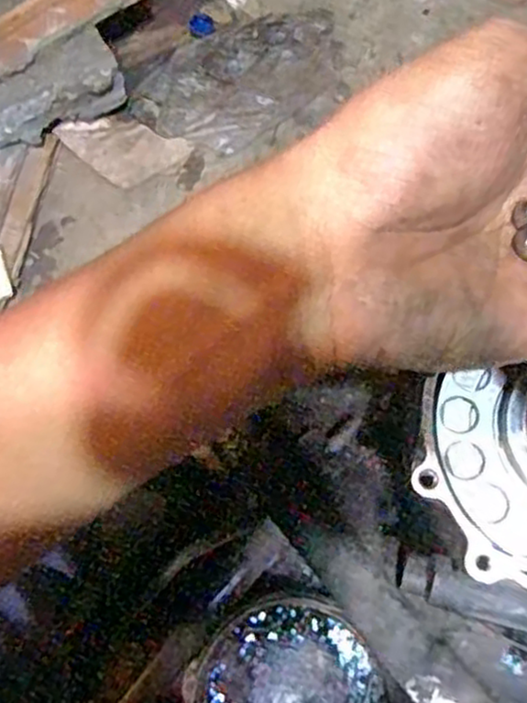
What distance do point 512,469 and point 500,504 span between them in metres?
0.013

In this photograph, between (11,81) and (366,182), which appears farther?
(11,81)

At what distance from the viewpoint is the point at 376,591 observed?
1.135 ft

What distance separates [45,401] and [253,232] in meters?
0.069

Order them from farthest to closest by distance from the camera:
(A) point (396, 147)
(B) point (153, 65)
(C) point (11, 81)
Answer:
(B) point (153, 65), (C) point (11, 81), (A) point (396, 147)

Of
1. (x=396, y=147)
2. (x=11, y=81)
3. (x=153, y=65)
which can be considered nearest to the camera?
(x=396, y=147)

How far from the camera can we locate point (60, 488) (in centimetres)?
19.4

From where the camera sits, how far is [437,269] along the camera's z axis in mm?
190

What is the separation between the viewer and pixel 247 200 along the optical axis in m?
0.183

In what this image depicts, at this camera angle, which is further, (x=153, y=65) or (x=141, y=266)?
(x=153, y=65)

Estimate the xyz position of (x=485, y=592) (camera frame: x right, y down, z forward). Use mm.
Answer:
(77, 83, 265)

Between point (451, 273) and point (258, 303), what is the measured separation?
0.051 m

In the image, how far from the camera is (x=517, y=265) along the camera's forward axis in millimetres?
206

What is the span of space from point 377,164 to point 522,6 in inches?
33.99

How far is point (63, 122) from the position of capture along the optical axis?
0.806 m

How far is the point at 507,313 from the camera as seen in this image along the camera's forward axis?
20.0 cm

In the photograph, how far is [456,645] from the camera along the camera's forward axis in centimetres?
35.4

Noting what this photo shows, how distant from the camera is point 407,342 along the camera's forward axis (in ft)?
0.627

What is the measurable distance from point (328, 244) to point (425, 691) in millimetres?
236

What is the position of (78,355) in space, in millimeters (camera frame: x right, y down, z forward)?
(-49, 1, 187)

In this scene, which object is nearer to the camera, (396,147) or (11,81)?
(396,147)

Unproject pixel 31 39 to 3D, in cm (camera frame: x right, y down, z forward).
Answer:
(-25.1, -33.8, 74.5)
